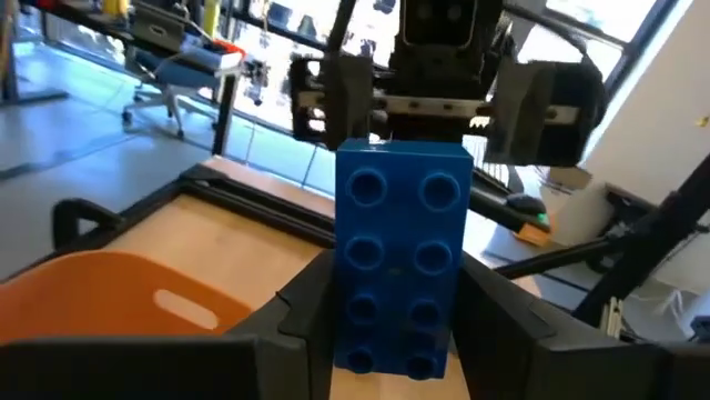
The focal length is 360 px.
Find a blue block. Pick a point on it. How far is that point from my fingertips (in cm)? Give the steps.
Where the fingertips would meet: pixel (391, 266), depth ≈ 11.0 cm
Blue block: pixel (403, 179), depth ≈ 8.3 cm
Forward = object depth - fingertip depth = 8.3 - 11.0 = -2.7 cm
Right of the fingertips ≈ 0.0 cm
Down from the fingertips ≈ -2.5 cm
Distance = √(forward² + right² + down²) = √((-2.7)² + 0.0² + (-2.5)²) = 3.7 cm
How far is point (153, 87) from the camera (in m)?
2.958
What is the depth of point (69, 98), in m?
2.698
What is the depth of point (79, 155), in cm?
214.0
